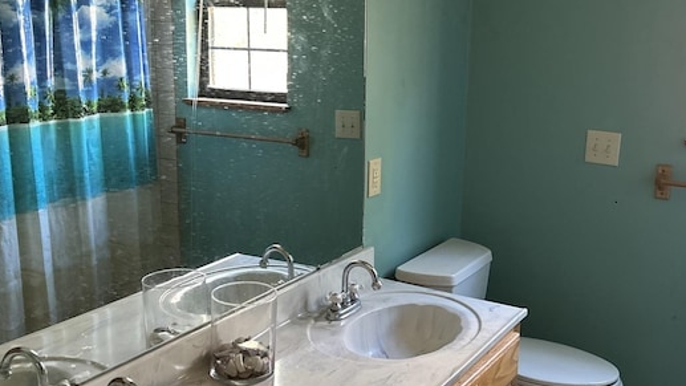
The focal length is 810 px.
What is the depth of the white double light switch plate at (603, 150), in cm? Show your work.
Opposite edges: (602, 131), (602, 165)
True size ~ 13.1 cm
Apparent size = 165 - 131 = 34 px
Distance = focal length * true size / apparent size = 810 * 13.1 / 34 = 312.1 cm
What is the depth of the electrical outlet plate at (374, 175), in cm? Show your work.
Opposite edges: (374, 158), (373, 197)
True size ~ 12.9 cm
Apparent size = sqrt((374 - 373)**2 + (197 - 158)**2) = 39 px
Distance = focal length * true size / apparent size = 810 * 12.9 / 39 = 267.9 cm
